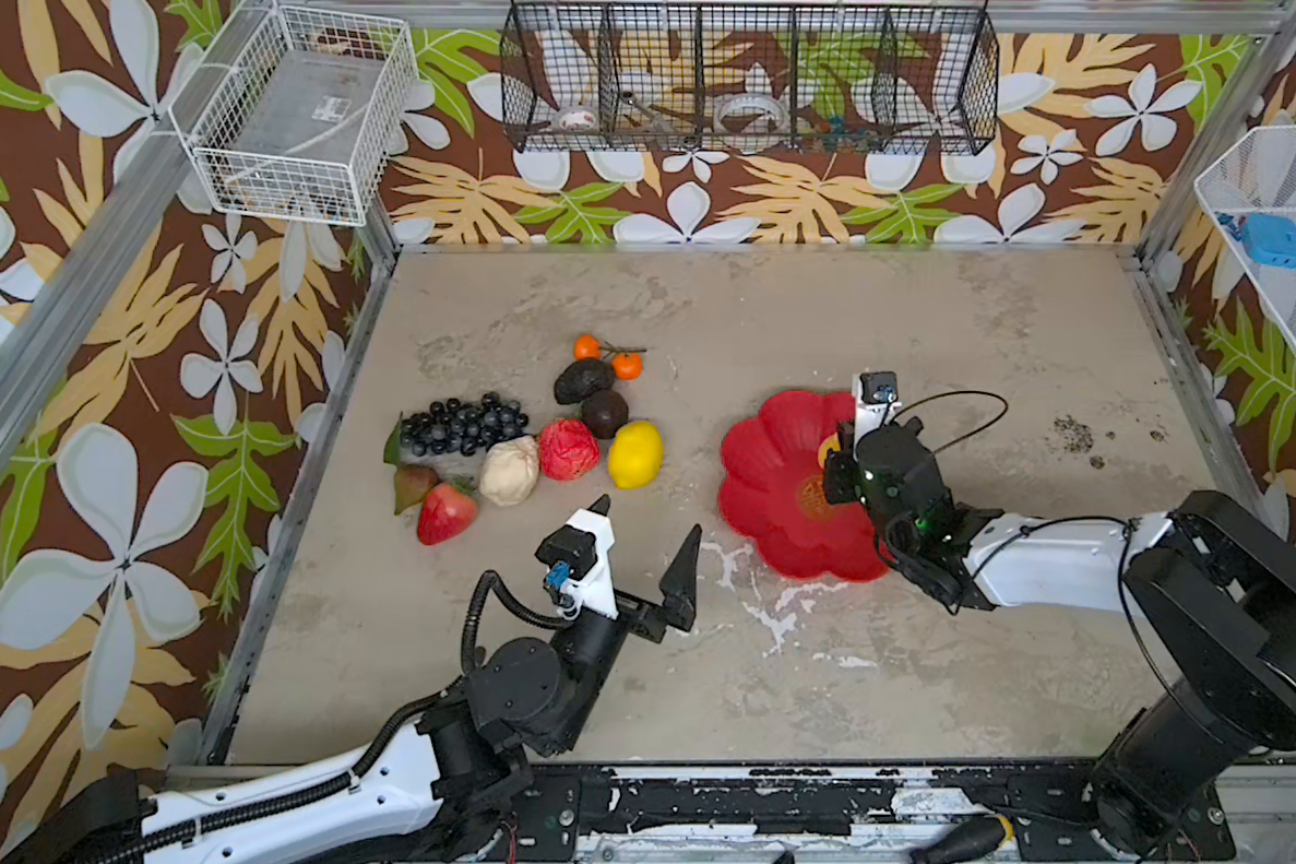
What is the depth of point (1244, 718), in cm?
48.1
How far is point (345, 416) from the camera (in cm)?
105.1
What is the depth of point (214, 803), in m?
0.51
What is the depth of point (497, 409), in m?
1.00
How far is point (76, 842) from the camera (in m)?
0.47
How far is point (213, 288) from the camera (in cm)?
85.1
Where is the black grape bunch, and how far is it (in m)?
(449, 426), 0.974 m
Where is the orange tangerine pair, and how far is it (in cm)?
(628, 363), 106.1 cm
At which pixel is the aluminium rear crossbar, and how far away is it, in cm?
(348, 9), 92.8 cm
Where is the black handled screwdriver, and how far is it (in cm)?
(967, 840), 72.6 cm
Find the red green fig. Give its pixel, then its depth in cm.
(412, 482), 93.4 cm
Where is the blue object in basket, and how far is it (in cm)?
(1269, 239), 87.4 cm
